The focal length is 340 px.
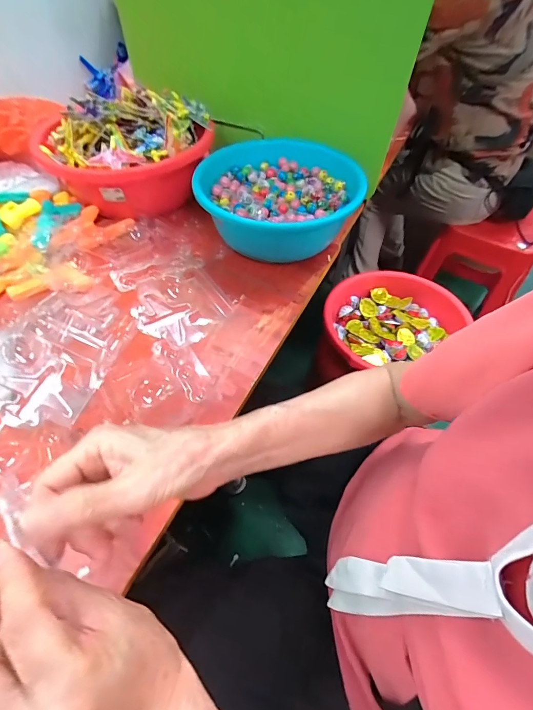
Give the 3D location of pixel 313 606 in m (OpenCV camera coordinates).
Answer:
(0.056, 0.299, 0.408)

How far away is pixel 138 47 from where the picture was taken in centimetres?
68.9

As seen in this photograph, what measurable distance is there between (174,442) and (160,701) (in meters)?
0.144

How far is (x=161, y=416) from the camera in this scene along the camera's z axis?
413mm

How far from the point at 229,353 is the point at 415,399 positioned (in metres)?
0.255

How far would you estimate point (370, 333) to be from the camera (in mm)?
822

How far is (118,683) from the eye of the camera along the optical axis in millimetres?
178

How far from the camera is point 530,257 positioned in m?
0.970

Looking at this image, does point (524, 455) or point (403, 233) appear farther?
point (403, 233)

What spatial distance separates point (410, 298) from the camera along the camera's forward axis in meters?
0.859

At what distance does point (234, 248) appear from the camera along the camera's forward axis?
578 mm

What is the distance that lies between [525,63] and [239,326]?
0.914 m

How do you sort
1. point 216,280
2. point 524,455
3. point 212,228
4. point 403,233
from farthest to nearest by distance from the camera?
point 403,233 → point 212,228 → point 216,280 → point 524,455

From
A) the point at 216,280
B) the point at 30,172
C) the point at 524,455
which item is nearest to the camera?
the point at 524,455

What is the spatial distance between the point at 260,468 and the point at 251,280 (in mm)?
353

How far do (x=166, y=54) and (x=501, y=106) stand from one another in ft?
2.583

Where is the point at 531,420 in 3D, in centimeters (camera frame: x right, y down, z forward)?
(16.0, 4.0, 20.7)

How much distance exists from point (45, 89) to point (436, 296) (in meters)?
1.308

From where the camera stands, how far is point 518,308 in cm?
23.6

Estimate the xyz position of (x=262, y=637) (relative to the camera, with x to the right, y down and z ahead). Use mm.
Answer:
(-5, 316, 385)

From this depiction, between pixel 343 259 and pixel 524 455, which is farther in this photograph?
pixel 343 259

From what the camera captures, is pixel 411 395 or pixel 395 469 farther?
pixel 395 469

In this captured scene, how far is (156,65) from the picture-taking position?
0.706 metres
